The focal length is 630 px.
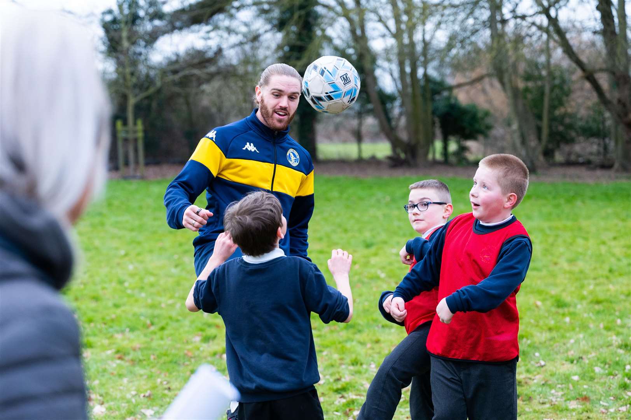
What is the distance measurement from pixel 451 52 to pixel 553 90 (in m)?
10.6

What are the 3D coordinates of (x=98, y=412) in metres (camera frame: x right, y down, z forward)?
(-1.65, 1.54, 4.80)

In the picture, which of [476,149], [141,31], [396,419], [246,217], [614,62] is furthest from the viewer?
[476,149]

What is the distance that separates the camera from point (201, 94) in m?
25.8

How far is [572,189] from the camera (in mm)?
16859

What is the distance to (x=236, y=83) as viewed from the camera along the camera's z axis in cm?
2312

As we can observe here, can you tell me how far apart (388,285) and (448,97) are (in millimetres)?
19599

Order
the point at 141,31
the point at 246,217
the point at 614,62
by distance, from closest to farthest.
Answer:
the point at 246,217
the point at 614,62
the point at 141,31

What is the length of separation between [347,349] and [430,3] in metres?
12.6

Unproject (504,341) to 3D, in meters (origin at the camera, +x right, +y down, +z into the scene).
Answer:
(0.93, 0.64, 3.10)

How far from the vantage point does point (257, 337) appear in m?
2.83

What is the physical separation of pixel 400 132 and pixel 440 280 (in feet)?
81.5

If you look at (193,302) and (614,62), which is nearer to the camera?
(193,302)

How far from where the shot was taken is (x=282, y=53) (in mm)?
21453

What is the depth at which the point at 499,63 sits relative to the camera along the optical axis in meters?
19.0

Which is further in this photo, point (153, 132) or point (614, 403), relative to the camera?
point (153, 132)

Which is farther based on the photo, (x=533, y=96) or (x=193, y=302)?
(x=533, y=96)

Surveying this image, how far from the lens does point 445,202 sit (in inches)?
146

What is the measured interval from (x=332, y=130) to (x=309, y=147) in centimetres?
214

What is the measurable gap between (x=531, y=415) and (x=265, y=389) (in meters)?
2.67

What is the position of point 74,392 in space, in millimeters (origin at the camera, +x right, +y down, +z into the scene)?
(-416, 314, 1090)

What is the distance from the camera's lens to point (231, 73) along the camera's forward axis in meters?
23.8

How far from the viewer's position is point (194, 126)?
27.3 m
